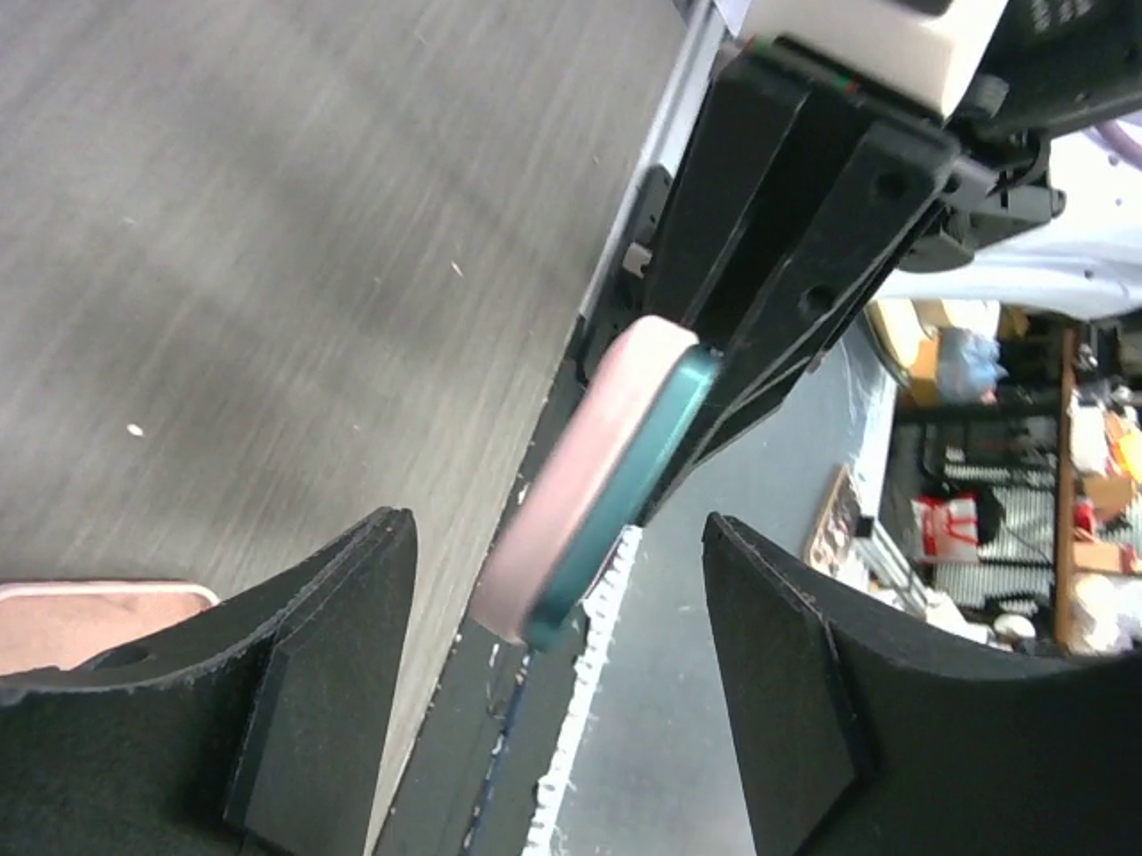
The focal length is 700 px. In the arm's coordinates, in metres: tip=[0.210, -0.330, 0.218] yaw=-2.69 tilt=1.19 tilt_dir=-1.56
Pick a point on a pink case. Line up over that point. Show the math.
Pink case: pixel (645, 355)
Where the gripper would land: (557, 517)
Gap right in the picture ≈ 0.000 m
Gap up in the picture ≈ 0.031 m
Picture right, in the arm's axes = (cos(yaw), sin(yaw)) = (cos(-2.69), sin(-2.69)) = (-0.900, -0.436)
Picture up, in the arm's axes = (-sin(yaw), cos(yaw)) = (0.436, -0.900)
Move = gap right · picture right + gap up · picture up = 0.000 · (-0.900, -0.436) + 0.031 · (0.436, -0.900) = (0.014, -0.028) m
Goal = tip + move = (0.210, -0.330) + (0.014, -0.028) = (0.224, -0.358) m
Length of the move = √(0.014² + (-0.028)²) = 0.031 m
Lined up before the move (within 0.02 m)? 0.031 ≥ 0.02, so no
